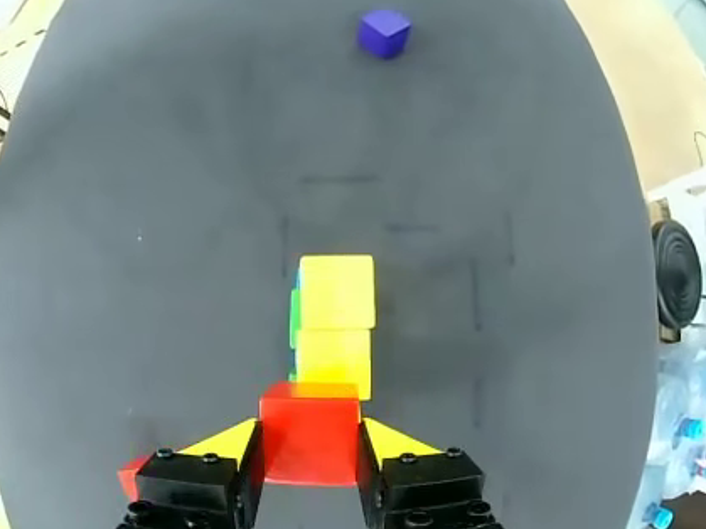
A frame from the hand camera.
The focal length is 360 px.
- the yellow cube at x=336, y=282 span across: 2.9 centimeters.
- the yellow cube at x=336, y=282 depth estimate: 14.4 centimeters.
